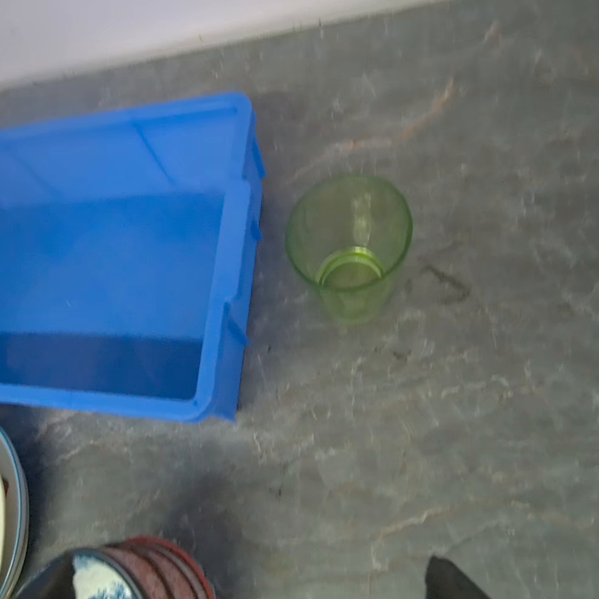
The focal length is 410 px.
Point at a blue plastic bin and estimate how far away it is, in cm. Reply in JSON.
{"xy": [59, 286], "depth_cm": 44.6}
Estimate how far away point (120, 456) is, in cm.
37.7
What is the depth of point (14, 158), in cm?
41.4
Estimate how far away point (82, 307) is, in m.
0.430
